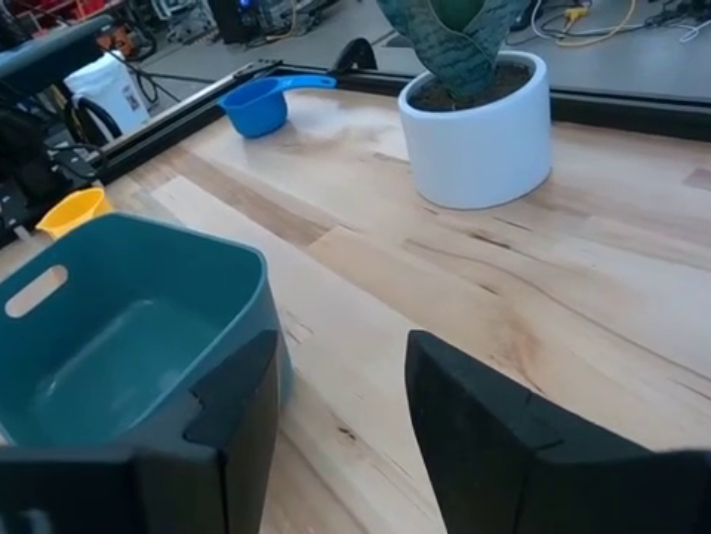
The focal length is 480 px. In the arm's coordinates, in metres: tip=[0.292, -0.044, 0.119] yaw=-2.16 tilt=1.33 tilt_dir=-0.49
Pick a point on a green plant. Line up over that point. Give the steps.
Green plant: at (462, 60)
Where the gripper would land: below the picture
Gap right in the picture ≈ 0.090 m
Gap up in the picture ≈ 0.252 m
Picture right, in the arm's axes = (cos(yaw), sin(yaw)) = (cos(-2.16), sin(-2.16)) = (-0.556, -0.831)
Picture up, in the arm's axes = (-sin(yaw), cos(yaw)) = (0.831, -0.556)
Move = gap right · picture right + gap up · picture up = 0.090 · (-0.556, -0.831) + 0.252 · (0.831, -0.556) = (0.159, -0.215) m
Target = tip + move = (0.292, -0.044) + (0.159, -0.215) = (0.451, -0.259) m
Length of the move = √(0.159² + (-0.215)²) = 0.267 m
Lined up to begin with (within 0.02 m)? 0.267 ≥ 0.02, so no
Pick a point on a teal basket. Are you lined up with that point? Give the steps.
Teal basket: at (102, 349)
Where the gripper would land: below the picture
Gap right in the picture ≈ -0.214 m
Gap up in the picture ≈ 0.178 m
Picture right, in the arm's axes = (cos(yaw), sin(yaw)) = (cos(-2.16), sin(-2.16)) = (-0.556, -0.831)
Picture up, in the arm's axes = (-sin(yaw), cos(yaw)) = (0.831, -0.556)
Move = gap right · picture right + gap up · picture up = -0.214 · (-0.556, -0.831) + 0.178 · (0.831, -0.556) = (0.267, 0.079) m
Target = tip + move = (0.292, -0.044) + (0.267, 0.079) = (0.559, 0.035) m
Length of the move = √(0.267² + 0.079²) = 0.278 m
Lined up (within 0.02 m)? 0.278 ≥ 0.02, so no
